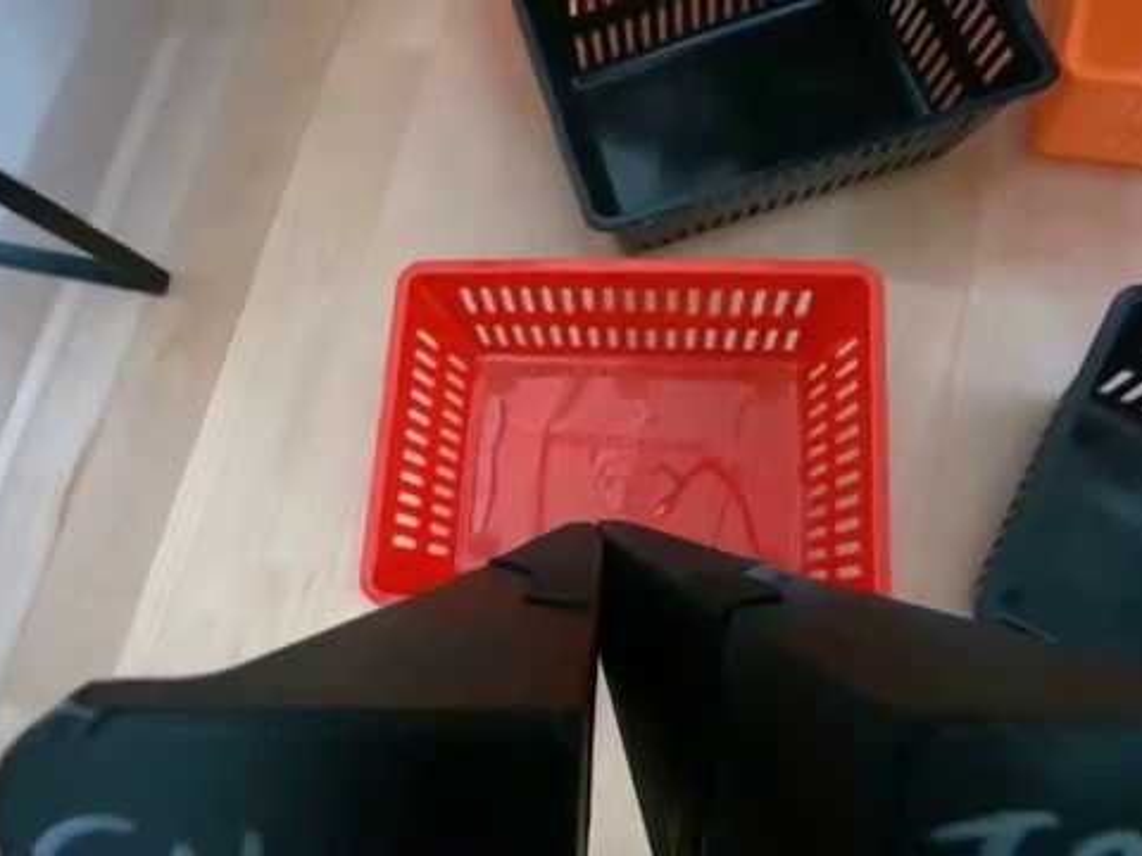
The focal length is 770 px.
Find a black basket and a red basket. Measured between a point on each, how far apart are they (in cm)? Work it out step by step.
Black basket: pixel (736, 105), depth ≈ 30.7 cm
Red basket: pixel (650, 393), depth ≈ 28.5 cm
Difference across the image ≈ 12.3 cm
Depth difference = 30.7 − 28.5 = 2.2 cm
Straight-line distance = √(difference across the image² + depth difference²) = √(12.3² + 2.2²) = 12.5 cm
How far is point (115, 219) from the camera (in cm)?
34.7
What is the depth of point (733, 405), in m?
0.279
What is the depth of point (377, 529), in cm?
23.1
